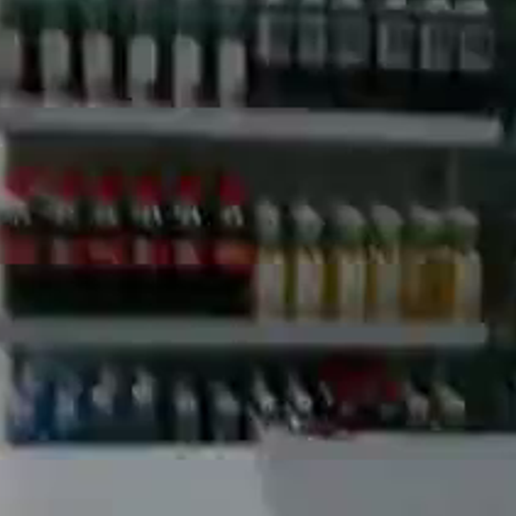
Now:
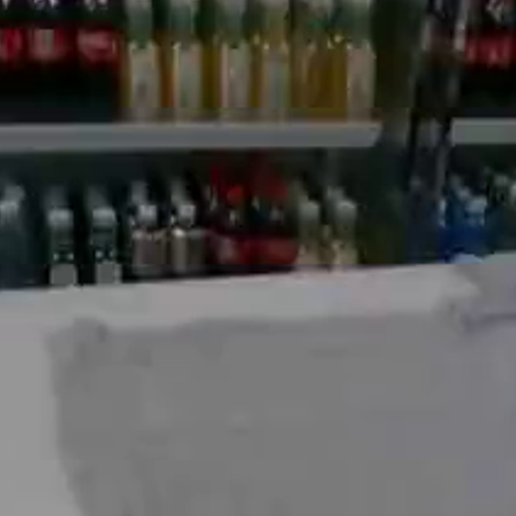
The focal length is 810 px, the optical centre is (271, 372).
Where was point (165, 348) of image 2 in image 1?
[295, 500]
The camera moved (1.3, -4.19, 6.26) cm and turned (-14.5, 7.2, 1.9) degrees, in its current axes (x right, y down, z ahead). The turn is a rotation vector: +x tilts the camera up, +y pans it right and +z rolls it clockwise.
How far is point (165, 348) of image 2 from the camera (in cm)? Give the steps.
Match in image 1: (295, 500)
Lens distortion: small
With the camera's turn undone = (295, 500) rotated by (14.5, -7.2, -1.9) degrees = (193, 294)
Parallax in y = 294 − 348 = -54 px
Pixels from centre = 294 − 372 = -78 px
Depth = (focal length × move down − pixels from centre × move ahead) ÷ parallax = (810 × (-4.19) − (-78) × 6.26) ÷ (-54) = (-3393.9 − (-488.28)) ÷ (-54) = -2905.62 ÷ (-54) = 53.8 cm
